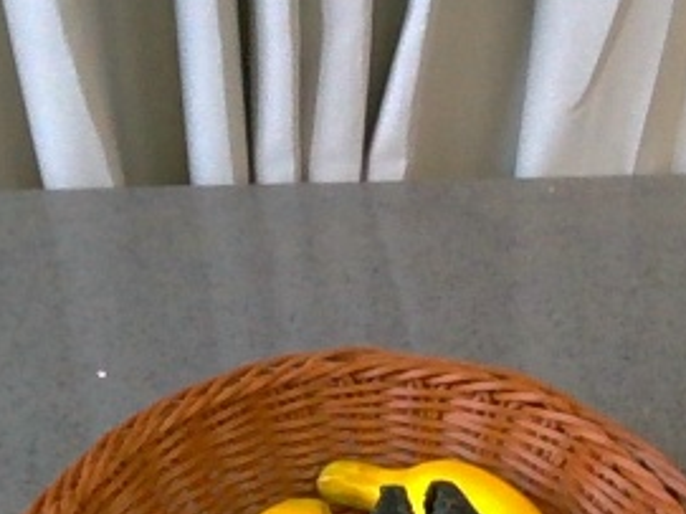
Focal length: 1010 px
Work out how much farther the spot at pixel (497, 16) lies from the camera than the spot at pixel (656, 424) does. Roughly 0.161 m.
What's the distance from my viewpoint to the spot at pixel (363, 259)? Roughly 0.586 m.
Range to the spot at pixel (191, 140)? Roughly 0.658 m.
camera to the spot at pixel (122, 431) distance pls Roughly 0.364 m.
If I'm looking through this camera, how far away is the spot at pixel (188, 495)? Roughly 0.373 m.
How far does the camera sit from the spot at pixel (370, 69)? Roughly 0.633 m.
